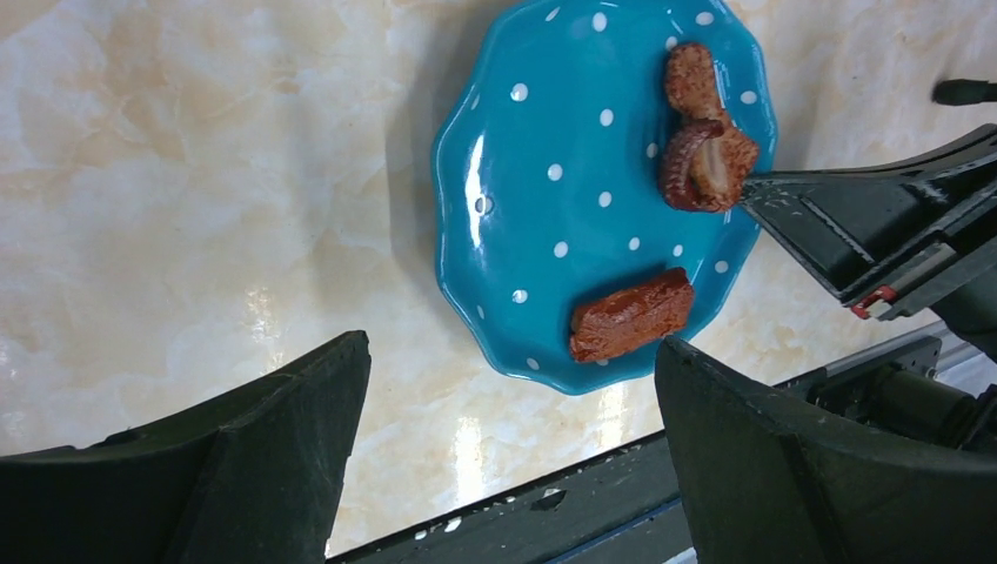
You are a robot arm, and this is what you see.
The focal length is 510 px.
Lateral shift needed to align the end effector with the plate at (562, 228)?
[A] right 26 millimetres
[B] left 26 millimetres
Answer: [A]
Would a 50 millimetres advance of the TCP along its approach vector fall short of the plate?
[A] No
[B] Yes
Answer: [B]
